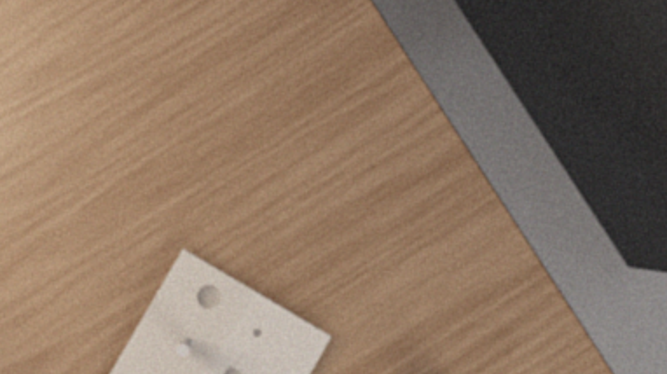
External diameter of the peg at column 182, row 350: 0.010 m
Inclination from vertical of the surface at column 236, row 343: 90 deg
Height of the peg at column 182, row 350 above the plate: 0.061 m
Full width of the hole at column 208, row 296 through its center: 0.021 m
